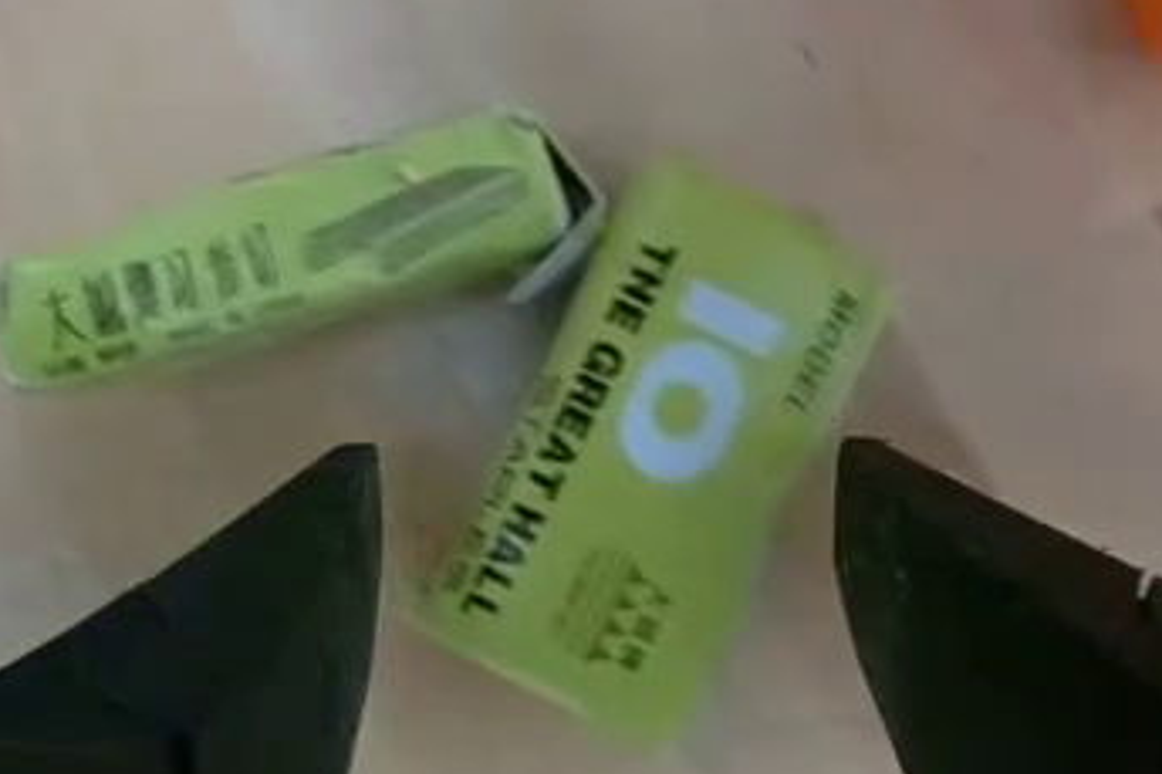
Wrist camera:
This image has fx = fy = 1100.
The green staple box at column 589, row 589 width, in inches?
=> 1.1 inches.
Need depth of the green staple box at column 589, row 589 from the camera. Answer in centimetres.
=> 10.7 centimetres.
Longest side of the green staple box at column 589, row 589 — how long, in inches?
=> 2.1 inches.
